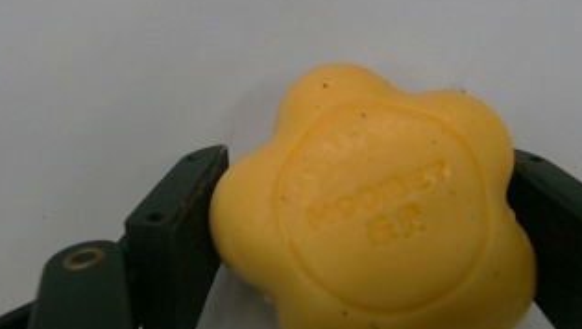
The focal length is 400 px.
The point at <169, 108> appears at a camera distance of 12 cm.
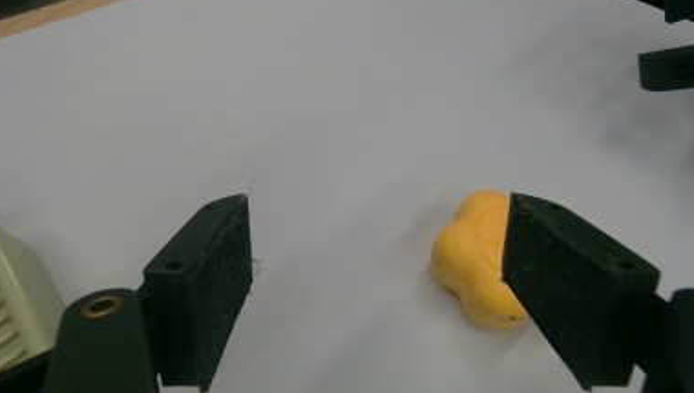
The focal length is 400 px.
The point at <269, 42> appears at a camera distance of 31 cm.
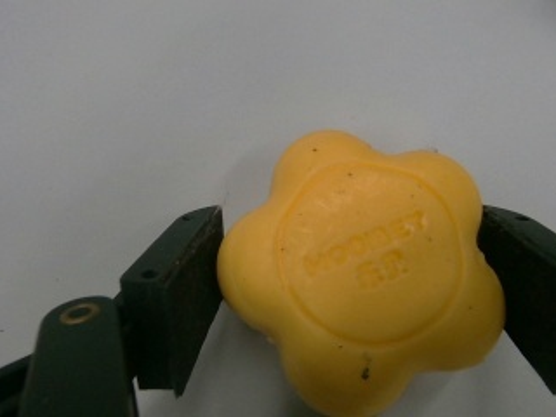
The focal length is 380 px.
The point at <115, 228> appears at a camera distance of 12 cm.
